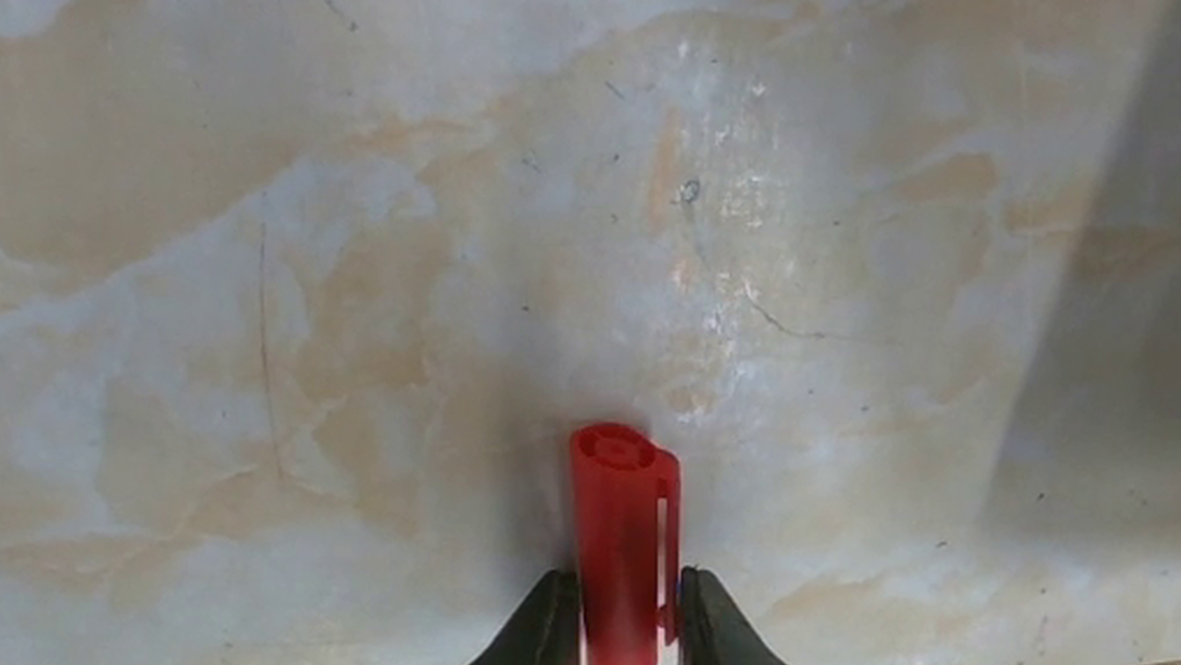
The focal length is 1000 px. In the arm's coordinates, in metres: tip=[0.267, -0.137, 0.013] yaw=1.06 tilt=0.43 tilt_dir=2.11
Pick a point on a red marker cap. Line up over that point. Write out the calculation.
Red marker cap: pixel (626, 557)
Spot straight below the gripper: (627, 593)
Offset right in the picture ≈ -0.001 m
Offset up in the picture ≈ 0.008 m
Picture right, in the arm's axes = (cos(yaw), sin(yaw)) = (cos(1.06), sin(1.06)) = (0.489, 0.872)
Picture up, in the arm's axes = (-sin(yaw), cos(yaw)) = (-0.872, 0.489)
Move = offset right × picture right + offset up × picture up = -0.001 × (0.489, 0.872) + 0.008 × (-0.872, 0.489) = (-0.007, 0.003) m
New position = tip + move = (0.267, -0.137) + (-0.007, 0.003) = (0.260, -0.134) m
Length of the move = √((-0.007)² + 0.003²) = 0.008 m
Lined up before moving (within 0.02 m)? 0.008 < 0.02, so yes
